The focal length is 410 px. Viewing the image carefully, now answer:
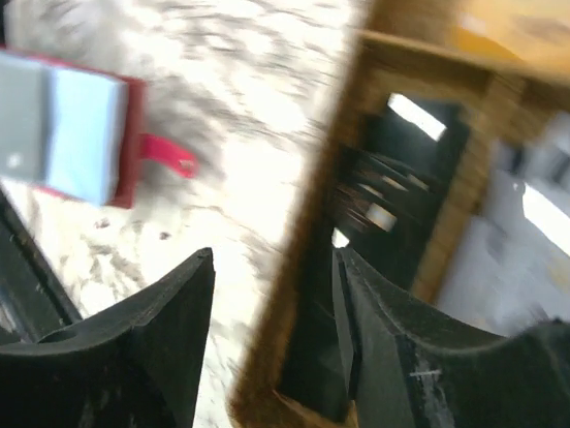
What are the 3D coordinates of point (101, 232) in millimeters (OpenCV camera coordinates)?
(-182, 18, 404)

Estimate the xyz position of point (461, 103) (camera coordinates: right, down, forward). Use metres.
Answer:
(0.108, -0.067, 0.244)

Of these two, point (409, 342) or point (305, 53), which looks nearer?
point (409, 342)

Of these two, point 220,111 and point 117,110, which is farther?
point 220,111

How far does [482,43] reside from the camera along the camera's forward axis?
0.242 metres

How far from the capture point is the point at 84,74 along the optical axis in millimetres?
288

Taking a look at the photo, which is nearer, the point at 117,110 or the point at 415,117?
the point at 415,117

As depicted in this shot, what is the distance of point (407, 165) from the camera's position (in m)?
0.253

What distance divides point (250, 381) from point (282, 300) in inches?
2.37

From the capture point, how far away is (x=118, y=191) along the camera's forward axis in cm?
31.9

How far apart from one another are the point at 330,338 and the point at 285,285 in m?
0.051

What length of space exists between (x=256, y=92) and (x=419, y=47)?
0.151 metres

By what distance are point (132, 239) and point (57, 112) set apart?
5.21 inches

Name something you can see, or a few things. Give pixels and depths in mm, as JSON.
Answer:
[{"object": "holder", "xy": [55, 125], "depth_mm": 307}]

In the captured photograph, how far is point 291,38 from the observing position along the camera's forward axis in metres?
0.305

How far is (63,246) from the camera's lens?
1.416 feet

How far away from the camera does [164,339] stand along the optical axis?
3.89 inches

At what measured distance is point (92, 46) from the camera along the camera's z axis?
40.9 centimetres
